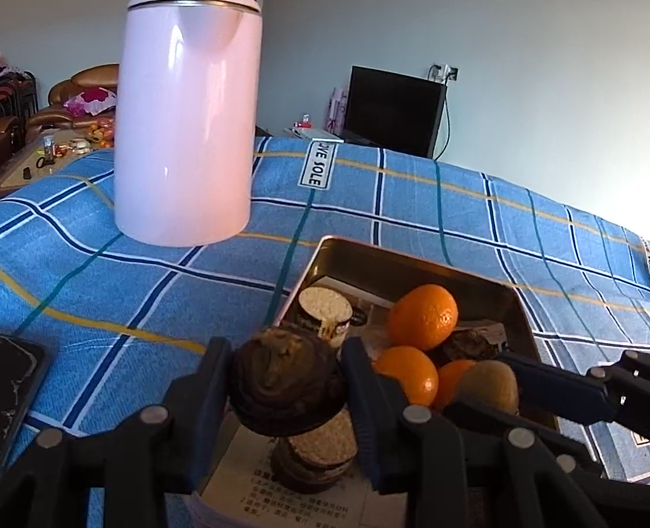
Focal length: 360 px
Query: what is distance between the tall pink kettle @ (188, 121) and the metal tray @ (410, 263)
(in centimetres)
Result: 19.6
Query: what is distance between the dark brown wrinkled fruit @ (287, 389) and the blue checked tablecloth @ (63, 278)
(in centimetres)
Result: 21.4
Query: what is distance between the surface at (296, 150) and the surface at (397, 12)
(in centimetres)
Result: 198.2
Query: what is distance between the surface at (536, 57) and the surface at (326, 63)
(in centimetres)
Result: 179.6
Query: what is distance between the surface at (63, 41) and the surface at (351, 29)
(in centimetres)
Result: 301.1
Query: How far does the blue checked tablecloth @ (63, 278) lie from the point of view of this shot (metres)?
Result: 0.210
